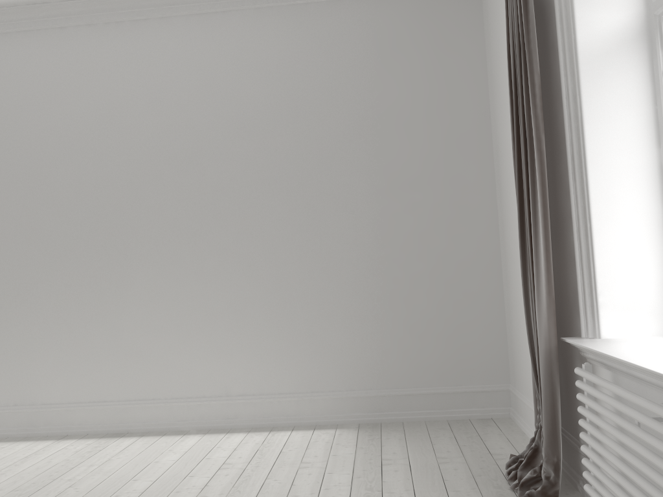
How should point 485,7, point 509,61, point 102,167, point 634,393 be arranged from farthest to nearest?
1. point 102,167
2. point 485,7
3. point 509,61
4. point 634,393

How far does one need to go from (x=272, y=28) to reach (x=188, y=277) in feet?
5.99

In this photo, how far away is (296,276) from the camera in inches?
154

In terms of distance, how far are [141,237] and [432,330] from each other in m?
2.10

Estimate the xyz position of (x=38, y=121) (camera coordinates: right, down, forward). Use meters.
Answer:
(-2.10, -0.91, 4.11)

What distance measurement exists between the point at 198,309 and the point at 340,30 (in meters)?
2.16

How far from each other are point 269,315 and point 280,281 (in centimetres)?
24

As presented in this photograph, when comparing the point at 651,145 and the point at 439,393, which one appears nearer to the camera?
the point at 651,145

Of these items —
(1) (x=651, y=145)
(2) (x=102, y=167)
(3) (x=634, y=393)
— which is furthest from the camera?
(2) (x=102, y=167)

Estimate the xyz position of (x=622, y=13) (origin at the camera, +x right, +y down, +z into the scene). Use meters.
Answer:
(1.16, -0.94, 2.29)

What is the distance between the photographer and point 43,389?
13.2 feet

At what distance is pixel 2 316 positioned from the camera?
4.07 meters

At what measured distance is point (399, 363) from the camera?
383 cm

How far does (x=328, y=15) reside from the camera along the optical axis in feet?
13.0

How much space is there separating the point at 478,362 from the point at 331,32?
2454 millimetres

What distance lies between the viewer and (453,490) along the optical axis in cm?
256

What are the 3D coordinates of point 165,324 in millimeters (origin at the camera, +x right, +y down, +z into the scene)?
(-1148, 526, 3968)

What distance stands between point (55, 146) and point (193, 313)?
156cm

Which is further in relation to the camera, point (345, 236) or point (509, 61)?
point (345, 236)

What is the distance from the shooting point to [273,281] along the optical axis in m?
3.92

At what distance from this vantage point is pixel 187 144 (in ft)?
13.1

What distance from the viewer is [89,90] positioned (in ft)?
13.4

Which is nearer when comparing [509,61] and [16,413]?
[509,61]
